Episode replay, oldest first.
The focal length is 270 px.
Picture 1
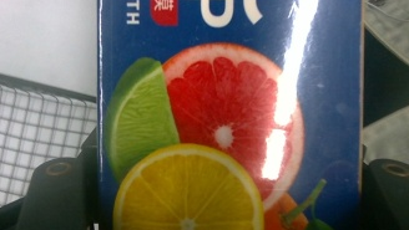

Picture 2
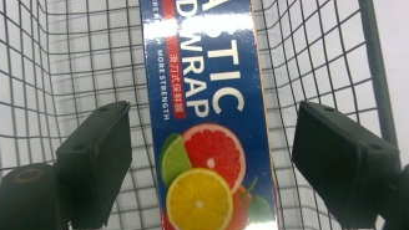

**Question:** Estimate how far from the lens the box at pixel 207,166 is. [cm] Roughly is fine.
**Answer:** Approx. 12 centimetres.

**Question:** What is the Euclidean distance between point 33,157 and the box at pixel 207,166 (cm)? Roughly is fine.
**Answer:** Approx. 12 centimetres.

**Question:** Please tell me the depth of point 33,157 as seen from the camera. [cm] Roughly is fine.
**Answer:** Approx. 17 centimetres.

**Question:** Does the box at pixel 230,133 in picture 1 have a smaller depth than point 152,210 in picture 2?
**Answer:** Yes.

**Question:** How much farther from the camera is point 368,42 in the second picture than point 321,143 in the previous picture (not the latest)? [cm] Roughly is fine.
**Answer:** 3 centimetres.

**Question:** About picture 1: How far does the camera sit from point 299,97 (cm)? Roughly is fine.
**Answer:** Approx. 7 centimetres.

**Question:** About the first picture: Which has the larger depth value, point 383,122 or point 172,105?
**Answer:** Point 383,122.

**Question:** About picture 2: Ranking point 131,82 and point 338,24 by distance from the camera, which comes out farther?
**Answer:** Point 131,82.

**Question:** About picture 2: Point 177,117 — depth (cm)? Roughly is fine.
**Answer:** Approx. 12 centimetres.

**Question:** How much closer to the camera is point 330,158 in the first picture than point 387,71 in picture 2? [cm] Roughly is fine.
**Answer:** 12 centimetres.

